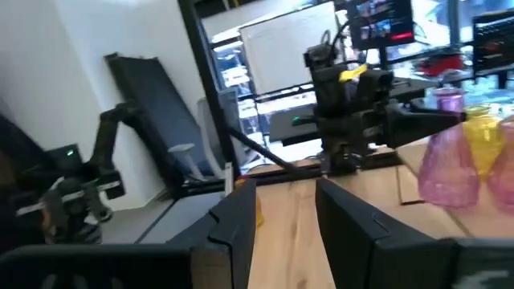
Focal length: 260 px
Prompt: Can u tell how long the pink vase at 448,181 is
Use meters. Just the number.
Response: 0.098

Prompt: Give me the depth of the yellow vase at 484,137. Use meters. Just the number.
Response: 0.382

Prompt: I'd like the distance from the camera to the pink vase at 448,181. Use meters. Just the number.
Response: 0.327

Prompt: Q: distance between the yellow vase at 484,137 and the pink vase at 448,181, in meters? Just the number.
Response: 0.122

